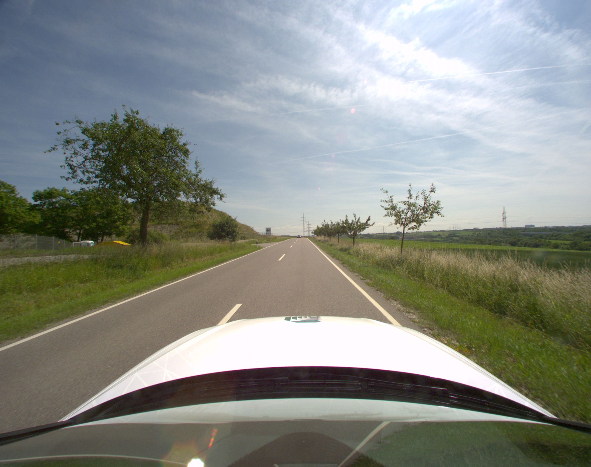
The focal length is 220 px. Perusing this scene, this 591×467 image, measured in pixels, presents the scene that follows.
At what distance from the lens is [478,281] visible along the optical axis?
5730mm

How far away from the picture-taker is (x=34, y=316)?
438cm

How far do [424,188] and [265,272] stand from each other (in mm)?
9033

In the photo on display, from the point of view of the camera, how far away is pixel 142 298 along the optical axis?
5.65m

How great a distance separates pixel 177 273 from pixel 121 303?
355cm

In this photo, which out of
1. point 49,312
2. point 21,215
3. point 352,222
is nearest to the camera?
point 49,312

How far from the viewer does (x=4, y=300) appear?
519cm

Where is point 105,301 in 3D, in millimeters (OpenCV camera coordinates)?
(-4778, 1692, 5440)

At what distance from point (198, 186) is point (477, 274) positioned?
1407 centimetres

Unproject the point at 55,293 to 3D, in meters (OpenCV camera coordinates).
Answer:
(-6.76, 1.66, 6.12)

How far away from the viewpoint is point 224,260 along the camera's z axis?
44.5ft

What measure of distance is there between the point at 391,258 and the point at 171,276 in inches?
395

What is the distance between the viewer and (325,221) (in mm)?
44592

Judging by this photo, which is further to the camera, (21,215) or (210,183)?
(21,215)

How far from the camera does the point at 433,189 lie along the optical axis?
36.2 feet

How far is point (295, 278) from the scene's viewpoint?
25.1ft

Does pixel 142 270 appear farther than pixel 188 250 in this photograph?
No

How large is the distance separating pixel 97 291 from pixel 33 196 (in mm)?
46819

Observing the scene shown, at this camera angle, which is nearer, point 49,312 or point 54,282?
point 49,312

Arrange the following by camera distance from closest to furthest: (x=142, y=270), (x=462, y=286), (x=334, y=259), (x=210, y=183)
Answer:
(x=462, y=286) < (x=142, y=270) < (x=334, y=259) < (x=210, y=183)

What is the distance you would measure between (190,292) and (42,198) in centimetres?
4963

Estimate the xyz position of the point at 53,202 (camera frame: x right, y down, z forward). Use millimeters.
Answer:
(-43326, -5209, 38948)

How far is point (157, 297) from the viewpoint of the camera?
224 inches
